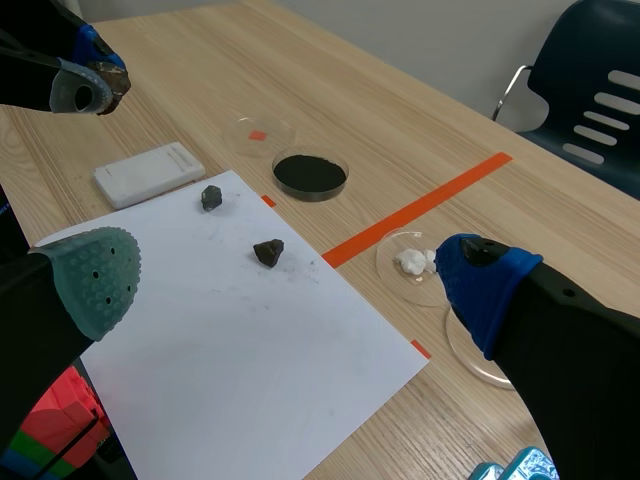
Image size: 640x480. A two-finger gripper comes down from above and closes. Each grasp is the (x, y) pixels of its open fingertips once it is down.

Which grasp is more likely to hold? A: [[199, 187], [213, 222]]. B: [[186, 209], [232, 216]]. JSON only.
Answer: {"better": "A", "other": "slips"}

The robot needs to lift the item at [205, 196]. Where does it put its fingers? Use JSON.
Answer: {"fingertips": [[192, 206], [233, 201]]}

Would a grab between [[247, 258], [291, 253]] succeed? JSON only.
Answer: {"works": true}

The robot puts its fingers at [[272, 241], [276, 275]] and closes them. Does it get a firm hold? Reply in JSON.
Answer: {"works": true}

